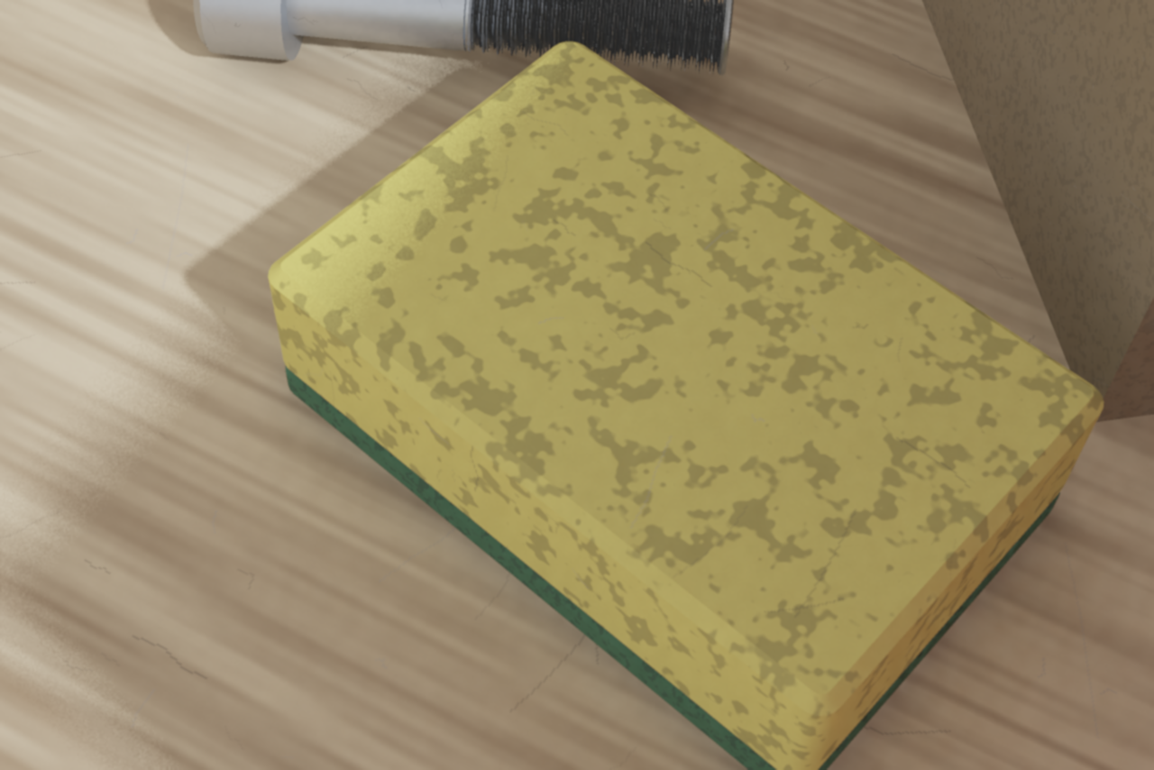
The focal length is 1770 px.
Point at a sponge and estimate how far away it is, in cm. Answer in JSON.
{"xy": [681, 402], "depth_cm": 24.8}
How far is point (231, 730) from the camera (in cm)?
25.1
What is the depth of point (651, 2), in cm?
31.2
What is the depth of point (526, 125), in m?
0.28
